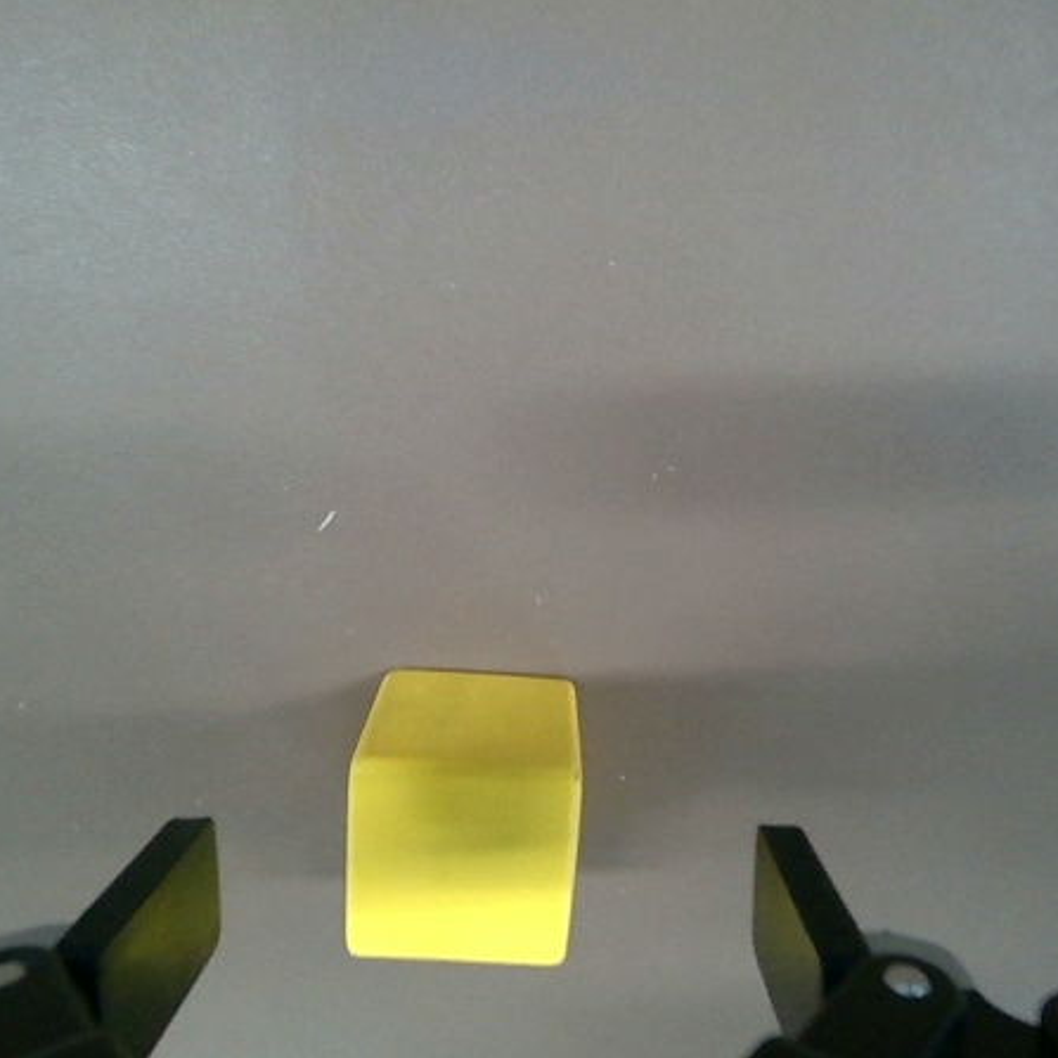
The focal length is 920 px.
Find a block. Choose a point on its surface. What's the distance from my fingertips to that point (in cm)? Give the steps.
Where the fingertips would meet: at (494, 848), depth ≈ 16.4 cm
Block: at (467, 822), depth ≈ 19.7 cm
Ahead = object depth − fingertip depth = 19.7 − 16.4 = 3.3 cm
Right of the fingertips ≈ -0.8 cm
Down from the fingertips ≈ 0.6 cm
Total distance = √(ahead² + right² + down²) = √(3.3² + (-0.8)² + 0.6²) = 3.4 cm
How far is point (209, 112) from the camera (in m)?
0.204
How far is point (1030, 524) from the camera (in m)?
0.228
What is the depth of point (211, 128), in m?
0.204
